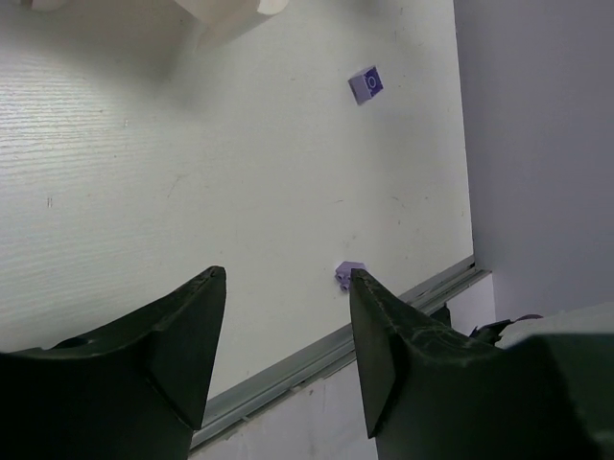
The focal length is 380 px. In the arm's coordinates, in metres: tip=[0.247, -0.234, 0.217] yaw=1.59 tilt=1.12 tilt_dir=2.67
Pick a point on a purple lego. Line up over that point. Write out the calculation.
Purple lego: at (366, 83)
Spot straight below the gripper: (117, 259)
Error right in the image: about 0.269 m
Error up in the image: about 0.209 m
Image right, in the arm's axes = (cos(yaw), sin(yaw)) = (cos(1.59), sin(1.59)) = (-0.019, 1.000)
Image up, in the arm's axes = (-sin(yaw), cos(yaw)) = (-1.000, -0.019)
Move = error right * image right + error up * image up = 0.269 * (-0.019, 1.000) + 0.209 * (-1.000, -0.019) = (-0.214, 0.265) m
Goal = tip + move = (0.247, -0.234) + (-0.214, 0.265) = (0.033, 0.031) m
Length of the move = sqrt((-0.214)^2 + 0.265^2) = 0.341 m
Lined up to begin with (within 0.02 m)? 0.341 >= 0.02, so no
